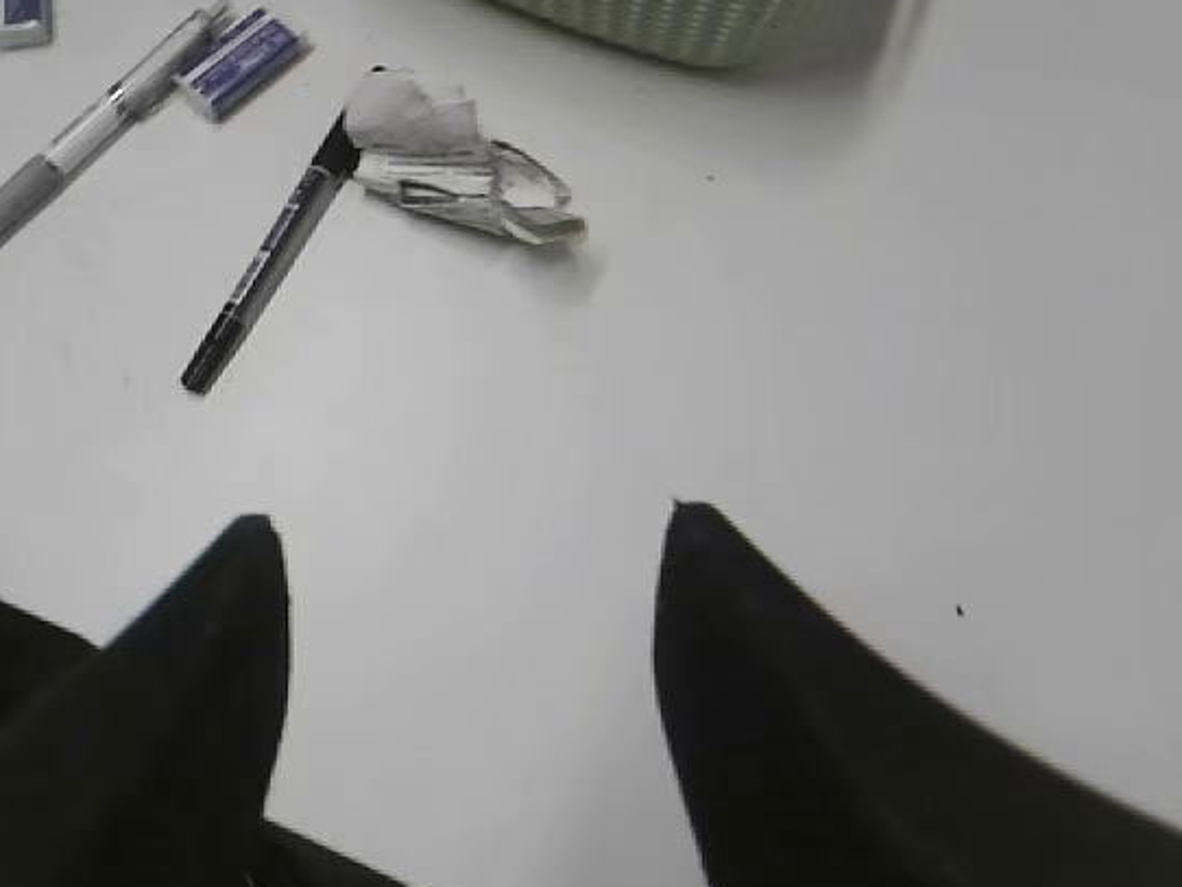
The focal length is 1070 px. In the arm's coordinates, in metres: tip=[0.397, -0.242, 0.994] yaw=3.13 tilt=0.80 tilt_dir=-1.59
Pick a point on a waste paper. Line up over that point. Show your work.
Waste paper: pixel (452, 164)
Spot straight below the gripper: (461, 714)
Error right in the picture ≈ -0.001 m
Error up in the picture ≈ 0.174 m
Picture right, in the arm's axes = (cos(yaw), sin(yaw)) = (cos(3.13), sin(3.13)) = (-1.000, 0.012)
Picture up, in the arm's axes = (-sin(yaw), cos(yaw)) = (-0.012, -1.000)
Move = error right * picture right + error up * picture up = -0.001 * (-1.000, 0.012) + 0.174 * (-0.012, -1.000) = (-0.001, -0.174) m
Target = tip + move = (0.397, -0.242) + (-0.001, -0.174) = (0.396, -0.416) m
Distance to move = sqrt((-0.001)^2 + (-0.174)^2) = 0.174 m
Lined up before moving (within 0.02 m)? 0.174 >= 0.02, so no
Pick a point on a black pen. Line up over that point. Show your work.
Black pen: pixel (260, 260)
Spot straight below the gripper: (461, 714)
Error right in the picture ≈ -0.065 m
Error up in the picture ≈ 0.142 m
Picture right, in the arm's axes = (cos(yaw), sin(yaw)) = (cos(3.13), sin(3.13)) = (-1.000, 0.012)
Picture up, in the arm's axes = (-sin(yaw), cos(yaw)) = (-0.012, -1.000)
Move = error right * picture right + error up * picture up = -0.065 * (-1.000, 0.012) + 0.142 * (-0.012, -1.000) = (0.063, -0.143) m
Target = tip + move = (0.397, -0.242) + (0.063, -0.143) = (0.460, -0.385) m
Distance to move = sqrt(0.063^2 + (-0.143)^2) = 0.156 m
Lined up before moving (within 0.02 m)? 0.156 >= 0.02, so no
